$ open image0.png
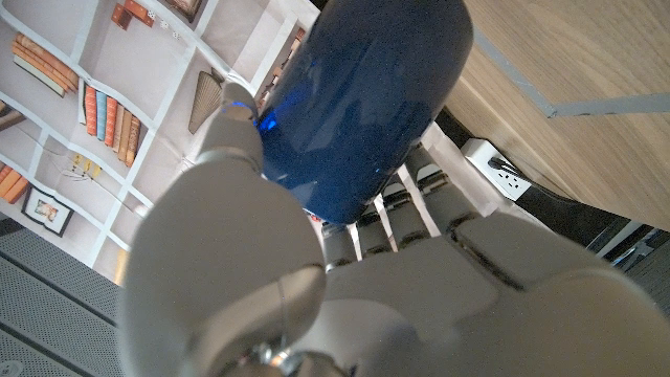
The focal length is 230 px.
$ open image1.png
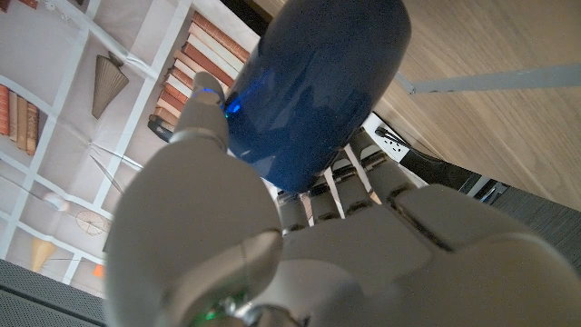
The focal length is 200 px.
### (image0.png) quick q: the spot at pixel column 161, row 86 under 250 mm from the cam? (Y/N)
N

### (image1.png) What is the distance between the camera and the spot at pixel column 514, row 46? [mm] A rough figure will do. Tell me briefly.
It's about 131 mm away.

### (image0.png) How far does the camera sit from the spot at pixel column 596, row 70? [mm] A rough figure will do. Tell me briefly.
190 mm.

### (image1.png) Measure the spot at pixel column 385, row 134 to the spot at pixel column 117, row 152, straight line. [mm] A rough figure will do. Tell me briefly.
My estimate is 624 mm.

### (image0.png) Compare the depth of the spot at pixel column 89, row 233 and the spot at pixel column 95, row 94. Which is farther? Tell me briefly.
Farther: the spot at pixel column 89, row 233

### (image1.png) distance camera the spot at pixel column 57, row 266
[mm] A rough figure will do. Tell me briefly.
It's 546 mm away.

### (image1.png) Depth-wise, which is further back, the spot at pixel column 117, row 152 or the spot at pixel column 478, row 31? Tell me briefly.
Looks like the spot at pixel column 117, row 152.

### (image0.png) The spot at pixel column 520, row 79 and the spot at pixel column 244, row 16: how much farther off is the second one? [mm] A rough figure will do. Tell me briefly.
Looks like 180 mm.

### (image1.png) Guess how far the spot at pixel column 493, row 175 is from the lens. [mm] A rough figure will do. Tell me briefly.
It's roughly 322 mm from the lens.

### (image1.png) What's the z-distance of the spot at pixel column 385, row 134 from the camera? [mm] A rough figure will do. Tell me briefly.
470 mm or so.

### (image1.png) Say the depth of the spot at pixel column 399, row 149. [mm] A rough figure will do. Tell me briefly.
Approximately 495 mm.

